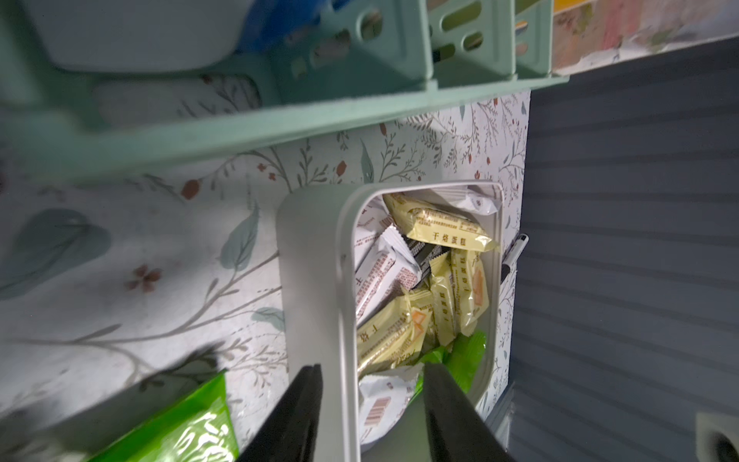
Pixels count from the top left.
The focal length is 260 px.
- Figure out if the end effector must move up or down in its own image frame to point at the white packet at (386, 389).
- Down.
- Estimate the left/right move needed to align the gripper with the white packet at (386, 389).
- 0.011 m to the right.
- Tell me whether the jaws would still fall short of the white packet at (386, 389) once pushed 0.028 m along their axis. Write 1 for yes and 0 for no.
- 1
